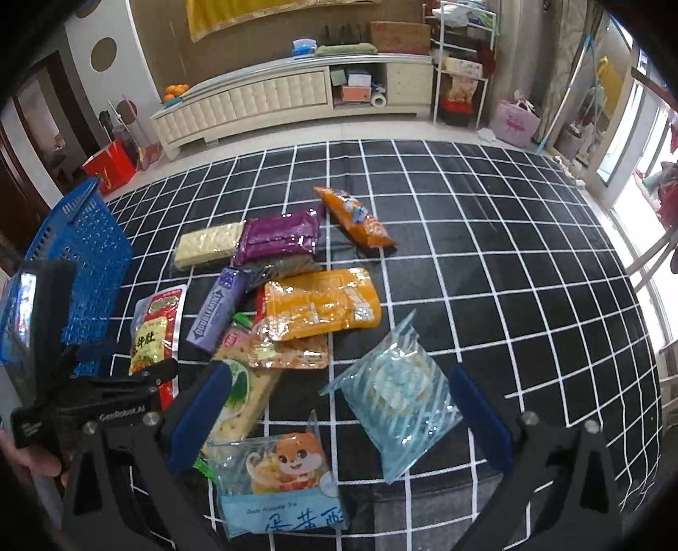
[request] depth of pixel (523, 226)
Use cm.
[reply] 25.0 centimeters
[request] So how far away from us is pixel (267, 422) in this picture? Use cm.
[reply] 17.3 centimeters
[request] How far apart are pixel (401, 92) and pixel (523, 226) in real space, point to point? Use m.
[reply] 1.380 meters
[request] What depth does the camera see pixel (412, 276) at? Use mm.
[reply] 228 millimeters
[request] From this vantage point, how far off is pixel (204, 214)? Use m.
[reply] 0.302 meters
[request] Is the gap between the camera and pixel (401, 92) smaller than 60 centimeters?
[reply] no
